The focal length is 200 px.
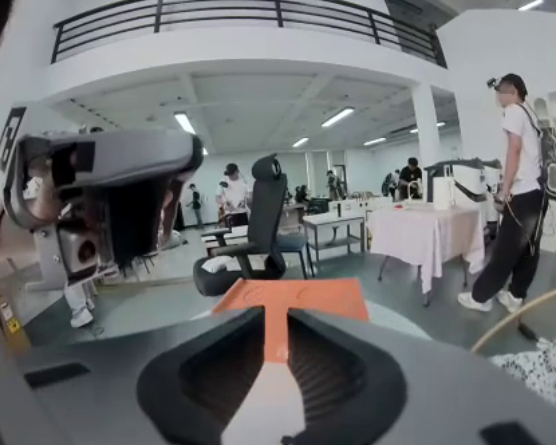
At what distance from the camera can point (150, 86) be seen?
2.219 m

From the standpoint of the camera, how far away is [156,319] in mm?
1529

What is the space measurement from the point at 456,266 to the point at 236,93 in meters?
3.792

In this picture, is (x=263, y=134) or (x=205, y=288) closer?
(x=205, y=288)

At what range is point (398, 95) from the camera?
124.12 inches

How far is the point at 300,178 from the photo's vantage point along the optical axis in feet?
17.421

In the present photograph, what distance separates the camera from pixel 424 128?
2.436 metres

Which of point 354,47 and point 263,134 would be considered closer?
point 354,47

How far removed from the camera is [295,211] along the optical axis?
14.836 ft

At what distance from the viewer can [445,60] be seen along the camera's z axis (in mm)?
2349

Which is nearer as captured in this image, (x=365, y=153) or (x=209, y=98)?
(x=209, y=98)

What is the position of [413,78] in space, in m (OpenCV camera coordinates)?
(1.996, -2.098, 2.238)

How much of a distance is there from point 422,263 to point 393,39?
11.651ft

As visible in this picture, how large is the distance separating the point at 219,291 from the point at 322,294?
107.7 cm

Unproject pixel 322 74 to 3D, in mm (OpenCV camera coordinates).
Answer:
(616, -2056, 2384)

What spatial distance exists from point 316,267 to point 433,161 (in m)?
2.270

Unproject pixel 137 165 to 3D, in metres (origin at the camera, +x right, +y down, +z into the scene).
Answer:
(-0.072, -0.028, 0.089)

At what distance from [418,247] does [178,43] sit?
290.6 centimetres

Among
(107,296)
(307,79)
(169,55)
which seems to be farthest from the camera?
(307,79)

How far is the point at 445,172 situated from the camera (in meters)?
1.895

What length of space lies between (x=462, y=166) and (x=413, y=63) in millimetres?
1823

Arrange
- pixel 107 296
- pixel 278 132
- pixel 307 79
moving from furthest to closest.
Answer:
pixel 278 132, pixel 307 79, pixel 107 296

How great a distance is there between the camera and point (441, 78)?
2337 millimetres
